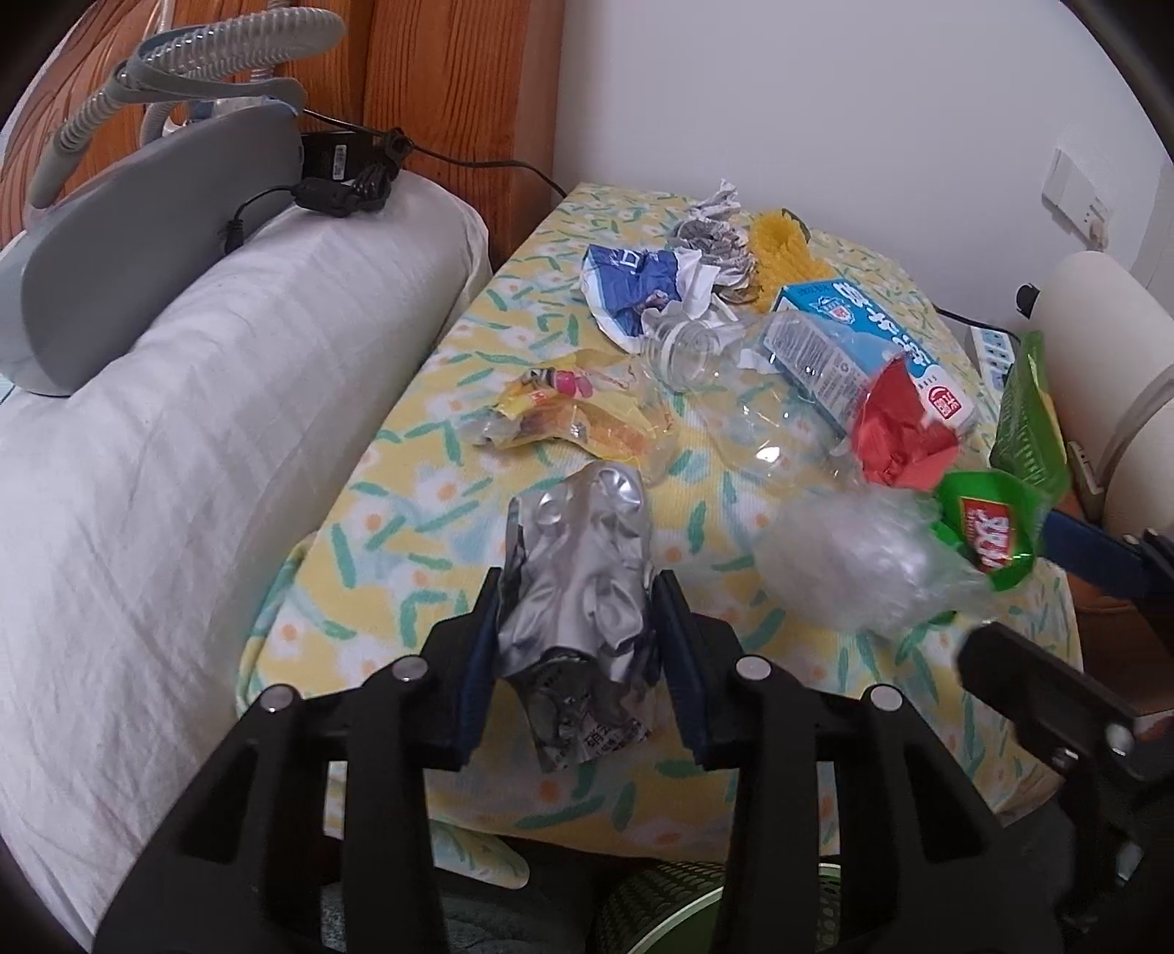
Input: Camera-to-red paper at (902, 452) range? Answer in cm. A rough figure will do. Reply in plain English.
Output: Judging by eye, the red paper at (902, 452) is 12cm from the camera.
Input: I'd like to know the width of the silver foil wrapper at (577, 647). Answer in cm. A rough figure will do. Reply in plain English.
Output: In reality, the silver foil wrapper at (577, 647) is 3cm wide.
